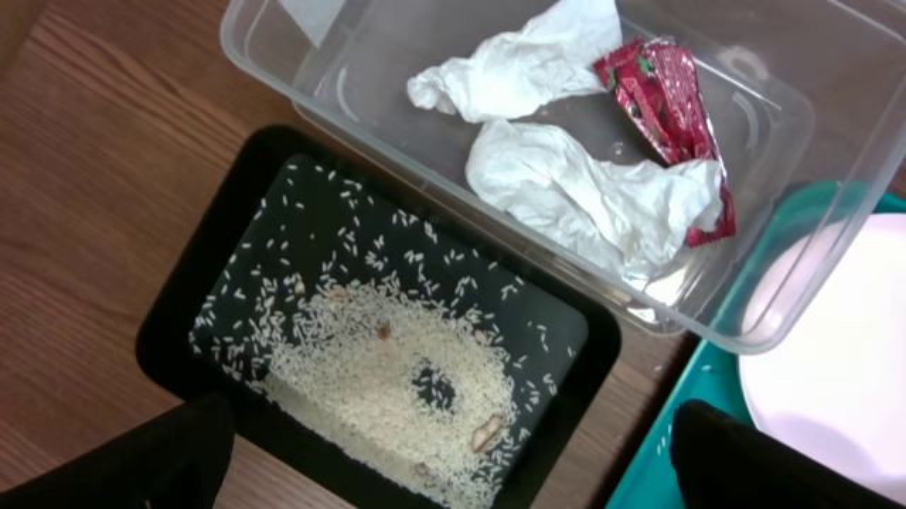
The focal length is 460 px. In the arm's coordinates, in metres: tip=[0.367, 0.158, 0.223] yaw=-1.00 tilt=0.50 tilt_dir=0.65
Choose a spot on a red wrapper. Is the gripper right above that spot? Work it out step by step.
Red wrapper: pixel (649, 77)
Where the gripper would land: (468, 318)
Error right in the image ≈ 0.111 m
Error up in the image ≈ 0.152 m
Image right, in the arm's axes = (cos(yaw), sin(yaw)) = (cos(-1.00), sin(-1.00)) = (0.540, -0.841)
Image up, in the arm's axes = (-sin(yaw), cos(yaw)) = (0.841, 0.540)
Move = error right · image right + error up · image up = 0.111 · (0.540, -0.841) + 0.152 · (0.841, 0.540) = (0.188, -0.011) m
New position = tip + move = (0.367, 0.158) + (0.188, -0.011) = (0.555, 0.147) m
Distance to move = √(0.188² + (-0.011)²) = 0.188 m
Lined up (within 0.02 m)? 0.188 ≥ 0.02, so no
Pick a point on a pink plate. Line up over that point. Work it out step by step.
Pink plate: pixel (826, 383)
Where the gripper would land: (468, 318)
Error right in the image ≈ 0.240 m
Error up in the image ≈ -0.041 m
Image right, in the arm's axes = (cos(yaw), sin(yaw)) = (cos(-1.00), sin(-1.00)) = (0.540, -0.841)
Image up, in the arm's axes = (-sin(yaw), cos(yaw)) = (0.841, 0.540)
Move = error right · image right + error up · image up = 0.240 · (0.540, -0.841) + (-0.041) · (0.841, 0.540) = (0.095, -0.224) m
New position = tip + move = (0.367, 0.158) + (0.095, -0.224) = (0.462, -0.066) m
Distance to move = √(0.095² + (-0.224)²) = 0.243 m
Lined up already (within 0.02 m)? 0.243 ≥ 0.02, so no
